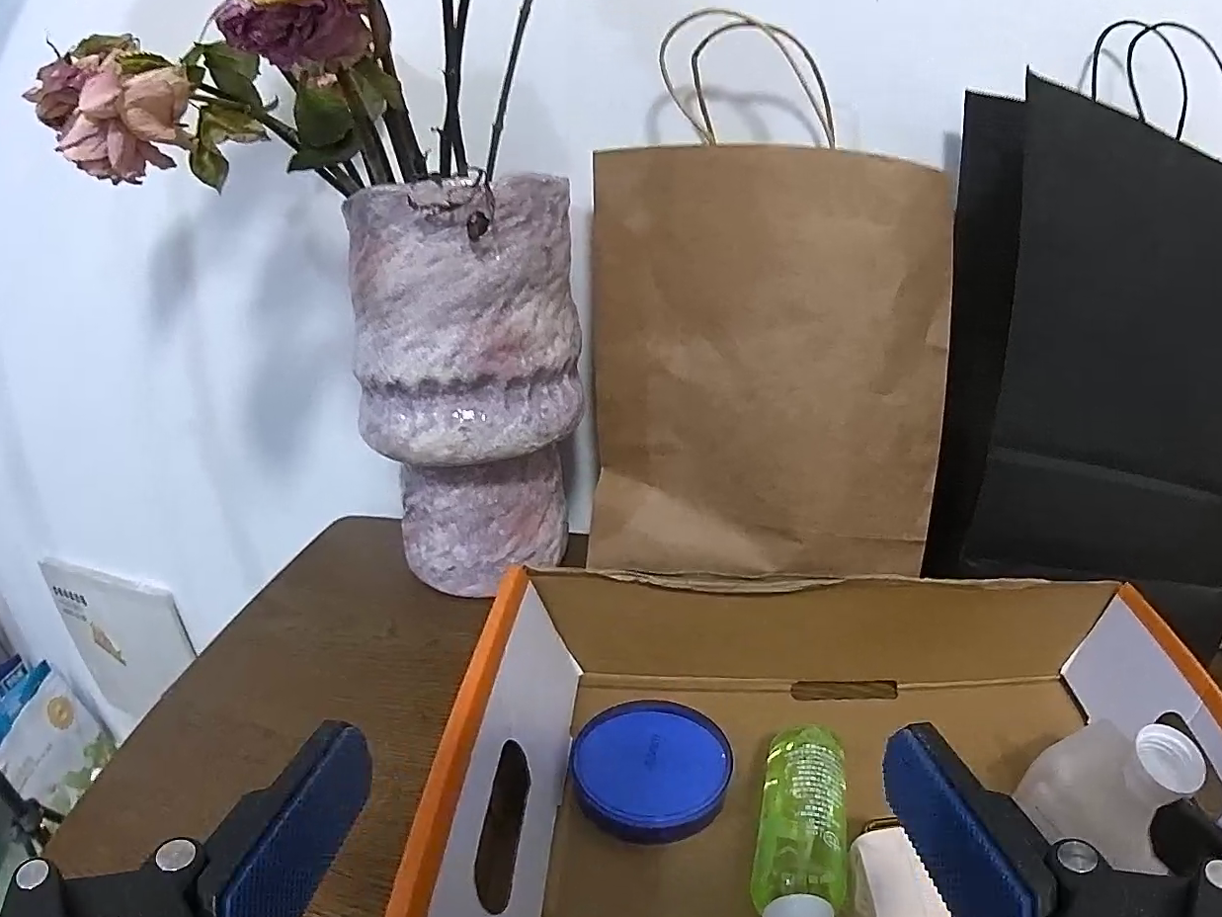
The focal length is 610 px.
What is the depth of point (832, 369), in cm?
29.7
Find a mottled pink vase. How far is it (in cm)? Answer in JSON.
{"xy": [467, 323], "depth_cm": 26.5}
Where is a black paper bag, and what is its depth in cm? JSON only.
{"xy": [1060, 359], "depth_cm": 23.2}
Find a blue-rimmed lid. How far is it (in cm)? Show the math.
Pixel: (648, 765)
Edges: (571, 771), (731, 771)
Size in pixels = 731 − 571 = 160 px
Actual size ≈ 6.4 cm
Depth = focal length × actual size ÷ size in pixels = 610 × 6.4 ÷ 160 = 24.4 cm
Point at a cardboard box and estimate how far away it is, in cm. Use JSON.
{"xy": [1011, 667], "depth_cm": 28.1}
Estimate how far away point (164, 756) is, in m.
0.230
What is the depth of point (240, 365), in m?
0.428
